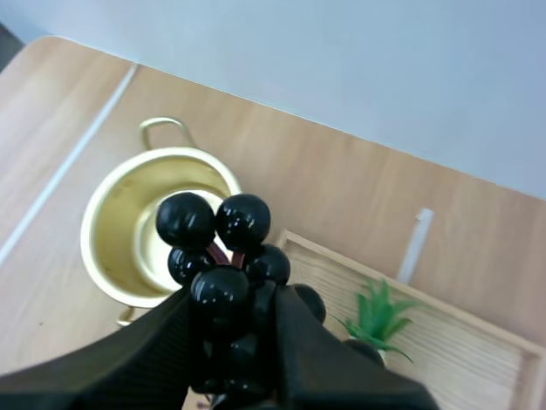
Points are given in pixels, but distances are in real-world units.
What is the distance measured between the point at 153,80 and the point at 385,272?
413mm

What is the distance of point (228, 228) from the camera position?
0.120 m

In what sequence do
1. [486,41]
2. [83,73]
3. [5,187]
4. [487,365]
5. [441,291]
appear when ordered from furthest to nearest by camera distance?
[83,73] > [5,187] > [441,291] > [487,365] > [486,41]

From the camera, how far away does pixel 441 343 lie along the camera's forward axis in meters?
0.312

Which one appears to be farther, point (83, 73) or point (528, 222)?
point (83, 73)

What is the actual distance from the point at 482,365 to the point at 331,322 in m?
0.140

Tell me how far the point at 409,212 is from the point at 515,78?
0.162 m

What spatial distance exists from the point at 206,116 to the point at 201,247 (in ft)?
1.205

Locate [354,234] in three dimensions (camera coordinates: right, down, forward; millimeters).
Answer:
(90, 32, 371)

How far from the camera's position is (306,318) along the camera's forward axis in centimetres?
9.0

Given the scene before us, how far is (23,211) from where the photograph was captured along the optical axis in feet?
1.454

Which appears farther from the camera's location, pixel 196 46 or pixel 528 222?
pixel 196 46

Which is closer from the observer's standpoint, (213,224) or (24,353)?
(213,224)

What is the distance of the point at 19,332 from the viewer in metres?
0.383

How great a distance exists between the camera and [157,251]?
389 mm

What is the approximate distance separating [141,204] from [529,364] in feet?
1.375

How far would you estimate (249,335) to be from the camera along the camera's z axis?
0.350ft

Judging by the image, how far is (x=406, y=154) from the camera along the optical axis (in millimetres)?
396

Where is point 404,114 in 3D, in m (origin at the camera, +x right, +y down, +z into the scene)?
(0.134, -0.092, 0.343)

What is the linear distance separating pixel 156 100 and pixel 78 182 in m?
0.154

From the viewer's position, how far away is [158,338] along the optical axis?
0.264 feet

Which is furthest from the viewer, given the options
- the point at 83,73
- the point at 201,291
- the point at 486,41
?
the point at 83,73

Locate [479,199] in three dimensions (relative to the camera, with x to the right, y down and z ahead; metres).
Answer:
(0.225, -0.006, 0.365)
